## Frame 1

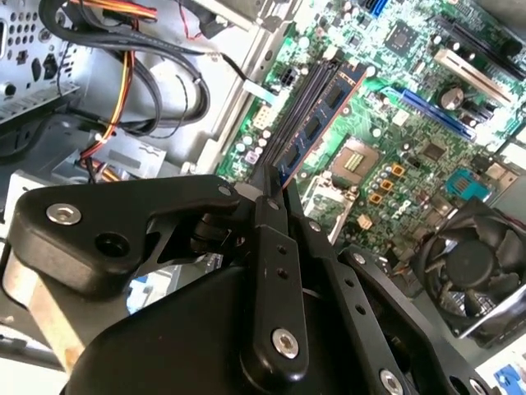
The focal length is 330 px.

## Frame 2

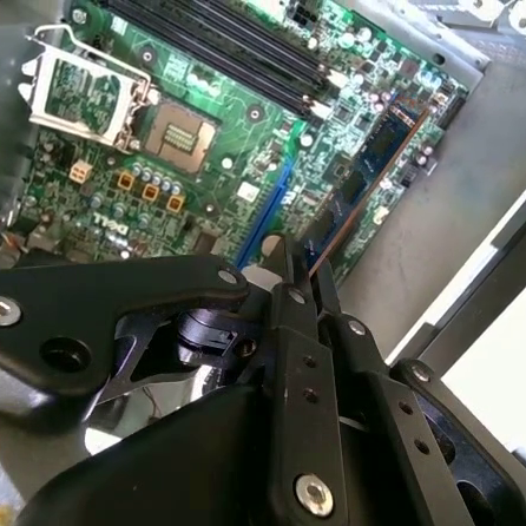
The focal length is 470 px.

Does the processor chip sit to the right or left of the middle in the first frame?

right

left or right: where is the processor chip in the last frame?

left

